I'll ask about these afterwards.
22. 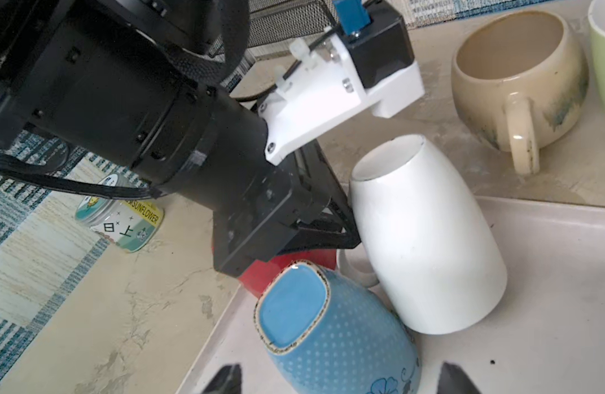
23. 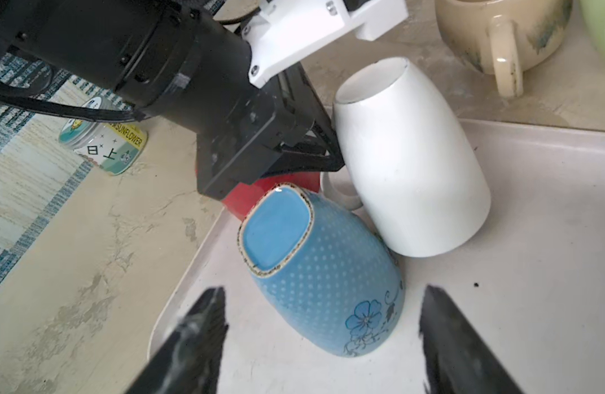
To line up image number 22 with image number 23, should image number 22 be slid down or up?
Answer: up
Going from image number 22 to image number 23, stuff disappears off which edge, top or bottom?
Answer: top
